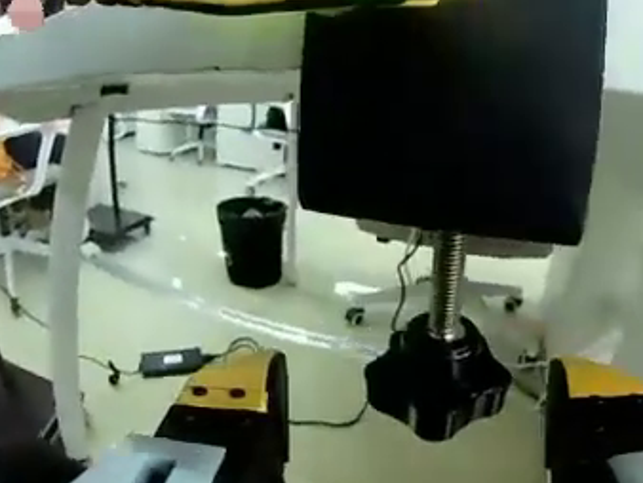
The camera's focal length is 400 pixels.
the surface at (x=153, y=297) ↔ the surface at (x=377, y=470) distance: 98.5cm
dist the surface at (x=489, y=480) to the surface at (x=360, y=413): 34.2cm
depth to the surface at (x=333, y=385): 101.9cm
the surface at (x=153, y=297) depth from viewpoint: 138.2cm
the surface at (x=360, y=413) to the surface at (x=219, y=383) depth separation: 81.6cm
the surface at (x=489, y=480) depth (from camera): 68.2cm
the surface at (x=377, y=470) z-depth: 75.2cm
